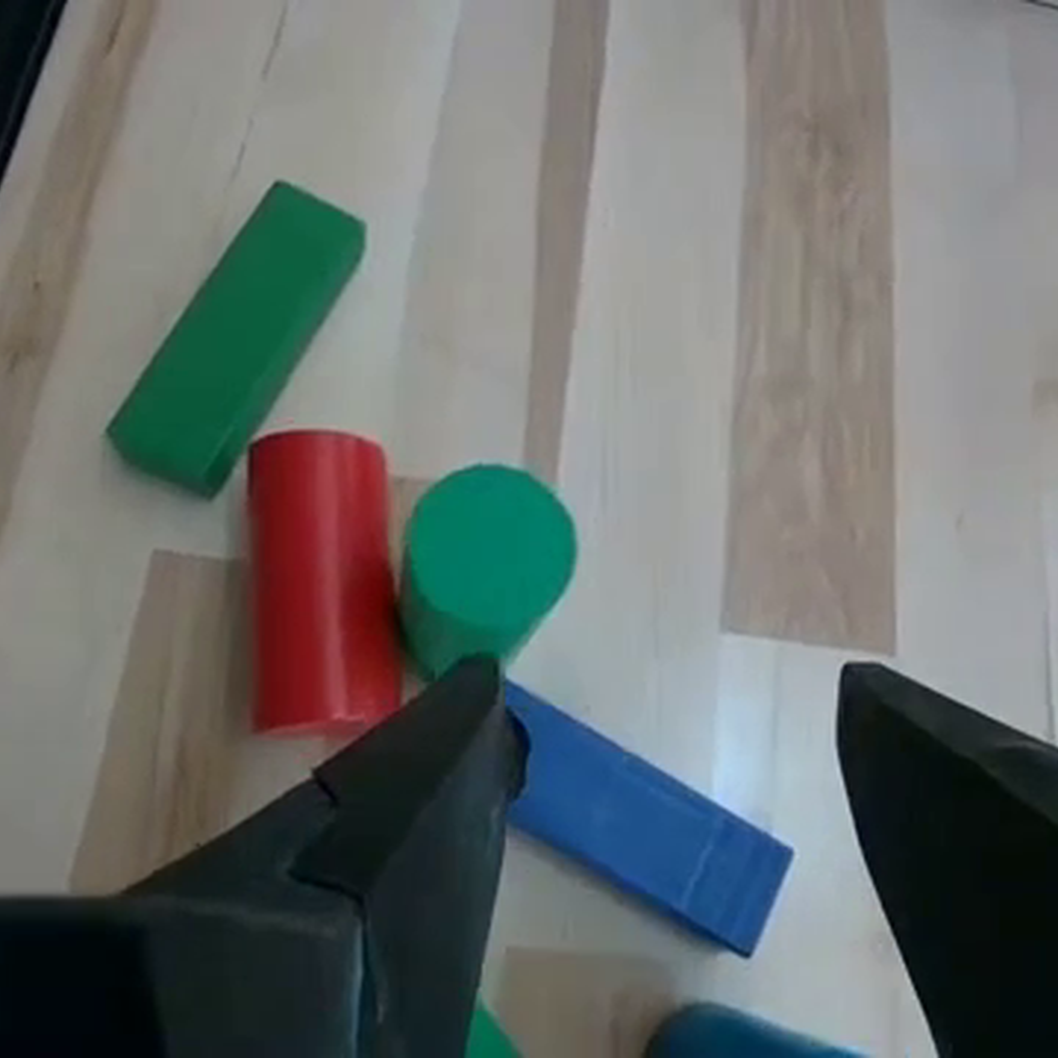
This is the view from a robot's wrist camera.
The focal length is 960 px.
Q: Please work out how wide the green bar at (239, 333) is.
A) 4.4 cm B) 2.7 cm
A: B) 2.7 cm
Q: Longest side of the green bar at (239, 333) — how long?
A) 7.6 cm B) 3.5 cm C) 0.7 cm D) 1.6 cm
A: A) 7.6 cm
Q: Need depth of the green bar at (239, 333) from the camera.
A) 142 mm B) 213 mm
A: B) 213 mm
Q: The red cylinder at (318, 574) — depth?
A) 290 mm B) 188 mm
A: B) 188 mm
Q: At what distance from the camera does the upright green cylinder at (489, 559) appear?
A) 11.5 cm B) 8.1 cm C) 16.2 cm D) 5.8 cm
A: C) 16.2 cm
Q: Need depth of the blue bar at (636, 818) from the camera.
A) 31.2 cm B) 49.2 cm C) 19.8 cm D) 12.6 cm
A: C) 19.8 cm
